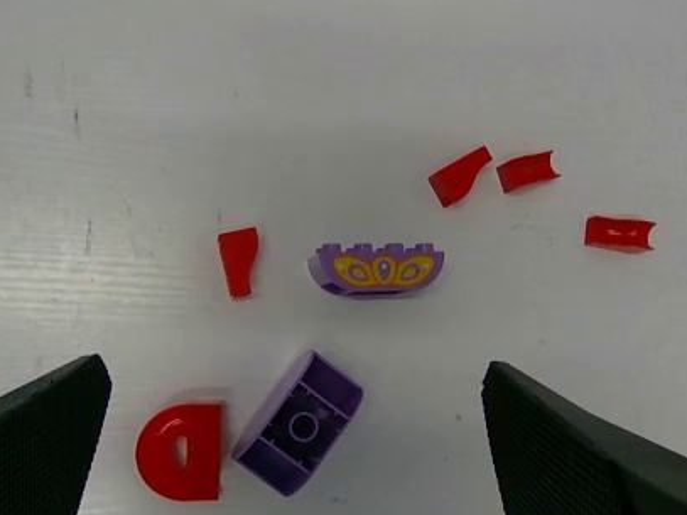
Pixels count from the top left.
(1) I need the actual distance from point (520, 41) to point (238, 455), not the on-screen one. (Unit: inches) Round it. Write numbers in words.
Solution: Eleven inches
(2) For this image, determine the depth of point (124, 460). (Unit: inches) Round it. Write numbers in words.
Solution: Twelve inches
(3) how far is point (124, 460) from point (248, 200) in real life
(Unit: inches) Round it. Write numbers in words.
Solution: Six inches
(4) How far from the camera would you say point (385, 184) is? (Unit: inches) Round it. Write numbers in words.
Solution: Fourteen inches
